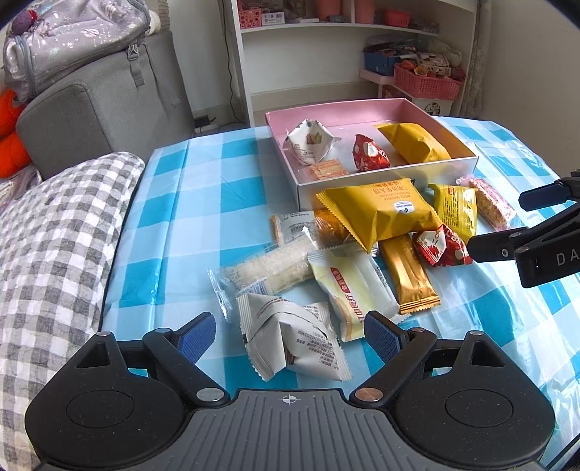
**Identify whichever of the surface at (141, 364) and the surface at (318, 225) lies farther from the camera. Tell me briefly.**
Farther: the surface at (318, 225)

**Estimate the distance from the camera to the surface at (85, 151). Tell me briefly.**
About 33.2 centimeters.

**Pick the farther one: the surface at (407, 236) or the surface at (375, 50). Tell me briefly.**
The farther one is the surface at (375, 50).

**distance camera the surface at (94, 325)
Tell me briefly.**
19.6 centimeters, roughly.

**What depth would a depth sensor at the camera report for the surface at (444, 332)? Tell me briefly.**
The camera is 19.6 centimeters from the surface at (444, 332).

